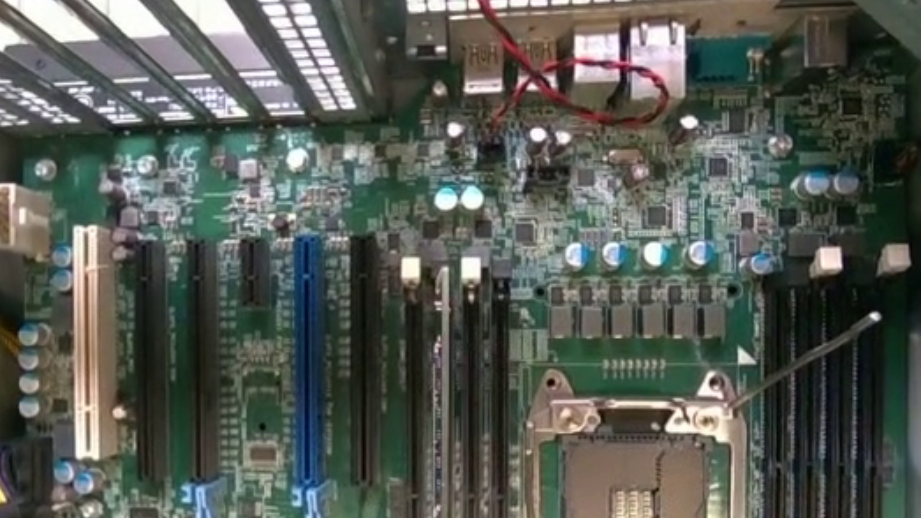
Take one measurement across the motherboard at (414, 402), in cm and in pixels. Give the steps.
Actual size ≈ 31.7 cm
Opposite edges: (21, 400), (900, 406)
Size in the image = √((900 − 21)² + (406 − 400)²) = 879 px
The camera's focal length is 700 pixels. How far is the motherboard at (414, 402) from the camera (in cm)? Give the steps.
Distance = focal length × actual size / size in the image = 700 × 31.7 / 879 = 25.2 cm
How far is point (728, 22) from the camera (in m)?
0.219
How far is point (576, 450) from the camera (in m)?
0.248
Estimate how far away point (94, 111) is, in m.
0.247
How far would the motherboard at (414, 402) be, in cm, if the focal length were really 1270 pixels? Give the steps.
Distance = focal length × actual size / size in the image = 1270 × 31.7 / 879 = 45.8 cm
